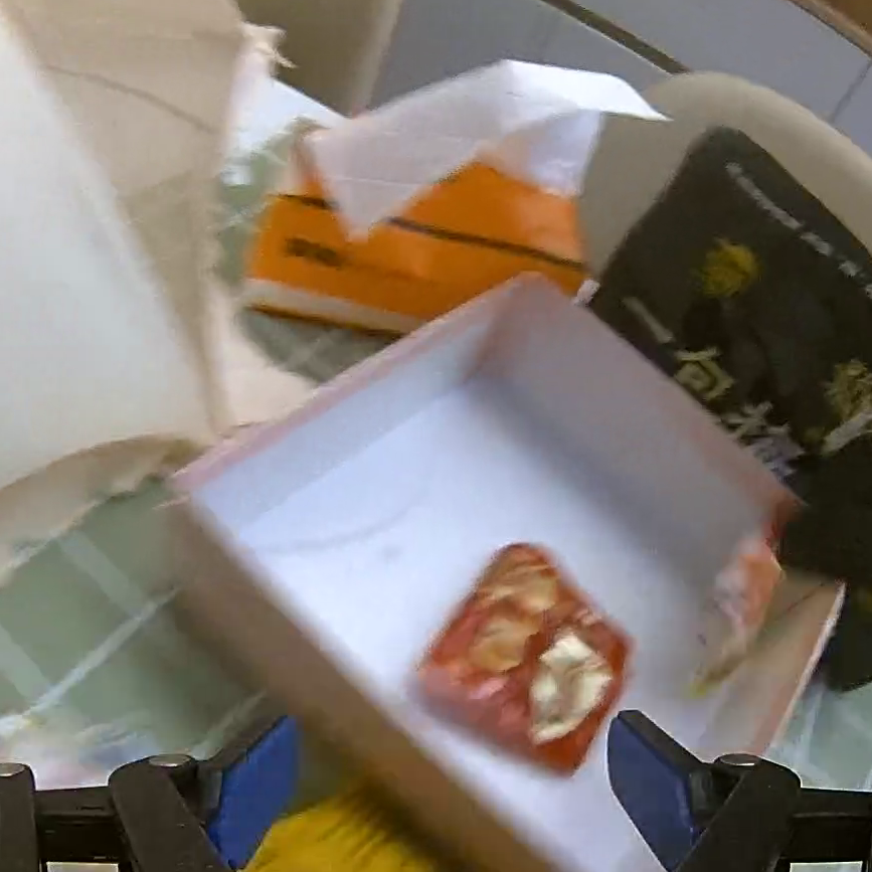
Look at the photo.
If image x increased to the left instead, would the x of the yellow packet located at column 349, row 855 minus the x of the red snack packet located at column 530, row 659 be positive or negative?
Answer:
Positive
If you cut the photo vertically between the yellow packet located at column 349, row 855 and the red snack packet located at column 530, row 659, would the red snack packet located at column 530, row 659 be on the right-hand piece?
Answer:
Yes
